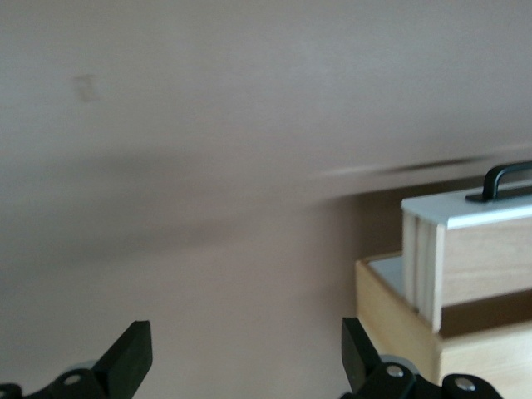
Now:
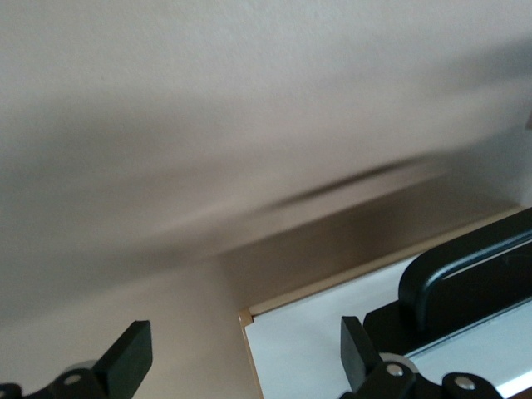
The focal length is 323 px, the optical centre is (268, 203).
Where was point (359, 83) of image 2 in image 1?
[443, 134]
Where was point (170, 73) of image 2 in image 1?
[352, 121]
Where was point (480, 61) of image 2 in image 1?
[515, 128]
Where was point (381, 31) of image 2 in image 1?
[458, 108]
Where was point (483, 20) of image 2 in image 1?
[516, 106]
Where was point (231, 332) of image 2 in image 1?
[348, 277]
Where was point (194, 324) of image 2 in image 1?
[329, 267]
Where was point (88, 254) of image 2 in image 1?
[289, 211]
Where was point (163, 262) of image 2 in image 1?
[323, 222]
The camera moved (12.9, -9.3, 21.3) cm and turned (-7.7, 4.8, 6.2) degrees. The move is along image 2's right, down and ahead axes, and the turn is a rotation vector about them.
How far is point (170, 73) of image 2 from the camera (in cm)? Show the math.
Same point in image 1: (352, 121)
Lens distortion: small
With the camera's turn undone = (352, 121) rotated by (7.7, -4.8, -6.2) degrees = (315, 67)
Parallax in x = 315 - 170 = 145 px
Pixels from centre = 315 - 268 = 47 px
Depth = (focal length * move right - pixels from centre * move ahead) / parallax = (323 * 12.9 - 47 * 21.3) / 145 = (4166.7 - 1001.1) / 145 = 3165.6 / 145 = 21.8 cm
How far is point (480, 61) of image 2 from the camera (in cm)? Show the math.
Same point in image 1: (515, 128)
Lens distortion: small
With the camera's turn undone = (515, 128) rotated by (7.7, -4.8, -6.2) degrees = (473, 61)
Parallax in x = 473 - 480 = -7 px, too small to triangulate
Estimated depth: about 28.3 cm
